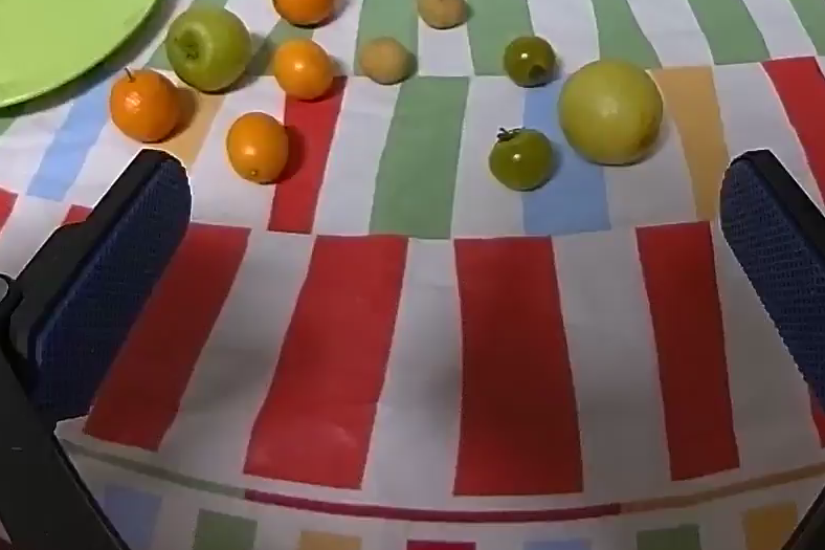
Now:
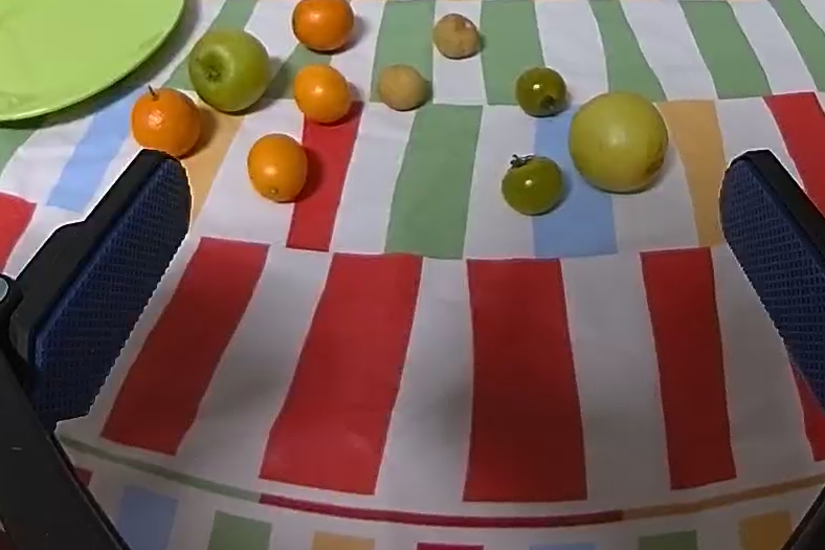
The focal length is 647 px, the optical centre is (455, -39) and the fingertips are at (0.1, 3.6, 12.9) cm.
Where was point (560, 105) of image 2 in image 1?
[549, 74]
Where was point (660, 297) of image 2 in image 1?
[656, 274]
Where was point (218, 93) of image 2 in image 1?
[197, 73]
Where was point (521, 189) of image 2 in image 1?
[509, 163]
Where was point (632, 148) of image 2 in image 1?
[625, 119]
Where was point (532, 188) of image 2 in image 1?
[521, 162]
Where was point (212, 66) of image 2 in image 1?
[189, 45]
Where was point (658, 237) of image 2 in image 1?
[653, 211]
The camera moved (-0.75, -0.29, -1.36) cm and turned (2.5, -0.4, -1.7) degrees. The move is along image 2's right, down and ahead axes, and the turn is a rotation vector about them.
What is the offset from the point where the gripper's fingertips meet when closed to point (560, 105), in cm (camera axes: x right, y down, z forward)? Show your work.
In image 1: (549, 74)
Lens distortion: small
With the camera's turn undone = (549, 74) rotated by (-2.5, 0.4, 1.7) degrees = (551, 106)
Disparity in x = 551 - 560 = -9 px, too small to triangulate
Depth ~ 35.2 cm
Right of the camera ~ 5.9 cm
Down from the camera ~ 8.0 cm
Offset = (right, down, depth) - fingertips = (5.9, 8.0, 35.2) - (0.1, 3.6, 12.9) = (5.8, 4.4, 22.3) cm
If I closed now, would that point be between the fingertips? no
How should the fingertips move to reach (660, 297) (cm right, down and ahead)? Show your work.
In image 1: (656, 274)
Lens distortion: too large to triangulate
Depth ~ 24.6 cm
Right of the camera ~ 9.0 cm
Down from the camera ~ 14.7 cm
Offset = (right, down, depth) - fingertips = (9.0, 14.7, 24.6) - (0.1, 3.6, 12.9) = (8.9, 11.1, 11.7) cm
If I closed now, would that point be between the fingertips? no
